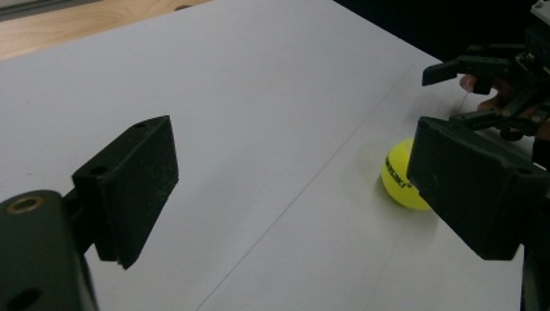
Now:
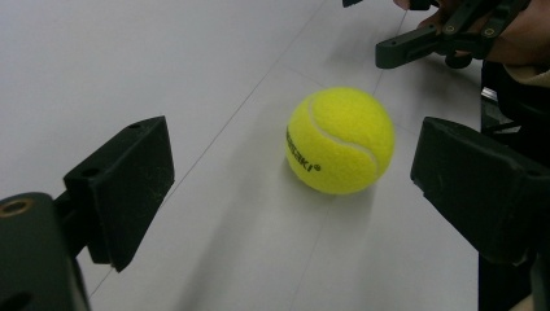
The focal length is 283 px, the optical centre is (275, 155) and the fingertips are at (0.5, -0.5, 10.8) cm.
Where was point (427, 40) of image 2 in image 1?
[489, 118]
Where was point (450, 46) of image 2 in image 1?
[505, 123]
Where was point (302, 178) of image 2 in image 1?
[394, 193]
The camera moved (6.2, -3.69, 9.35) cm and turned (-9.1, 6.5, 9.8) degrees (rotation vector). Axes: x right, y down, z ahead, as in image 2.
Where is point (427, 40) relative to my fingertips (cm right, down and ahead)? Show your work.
In image 1: (489, 118)
Lens distortion: small, but there's too little parallax to triangulate reliably
Depth by eye ≈ 20.1 cm
Right of the camera ≈ 11.0 cm
Down from the camera ≈ -8.3 cm
Offset = (right, down, depth) - fingertips = (11.0, -8.3, 20.1) - (0.5, -0.5, 10.8) = (10.5, -7.8, 9.3) cm
Between the fingers? no
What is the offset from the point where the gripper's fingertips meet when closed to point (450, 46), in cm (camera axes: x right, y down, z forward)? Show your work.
In image 1: (505, 123)
Lens distortion: small
Without the rotation = (505, 123) rotated by (9.1, -6.5, -9.8) degrees = (452, 46)
Disparity in x = 452 - 450 = 2 px, too small to triangulate
Depth by eye ≈ 19.9 cm
Right of the camera ≈ 12.5 cm
Down from the camera ≈ -7.8 cm
Offset = (right, down, depth) - fingertips = (12.5, -7.8, 19.9) - (0.5, -0.5, 10.8) = (12.0, -7.3, 9.1) cm
Between the fingers? no
